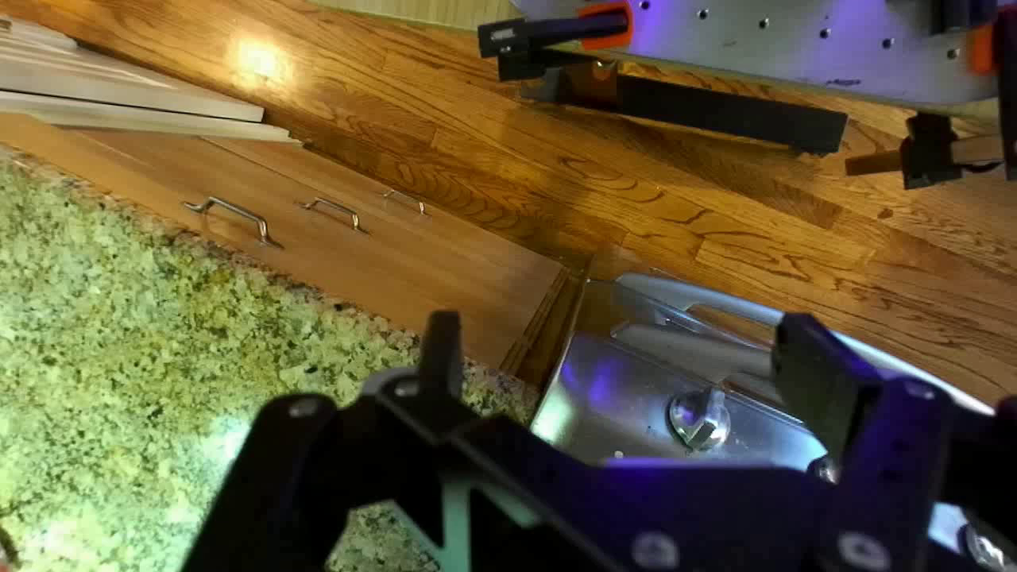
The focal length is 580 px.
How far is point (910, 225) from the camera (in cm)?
134.0
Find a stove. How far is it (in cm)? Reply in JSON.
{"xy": [608, 397], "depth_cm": 49.7}
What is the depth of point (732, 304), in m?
0.81
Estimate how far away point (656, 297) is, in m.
0.79
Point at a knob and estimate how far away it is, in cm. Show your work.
Position in the image: (699, 418)
Opposite edges: (691, 392), (706, 450)
Apparent size = sqrt((706 - 691)^2 + (450 - 392)^2) = 60 px
Physical size: about 4.8 cm
Depth = focal length * physical size / apparent size = 580 * 4.8 / 60 = 46.4 cm
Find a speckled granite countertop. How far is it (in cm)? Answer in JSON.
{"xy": [152, 342], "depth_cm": 55.6}
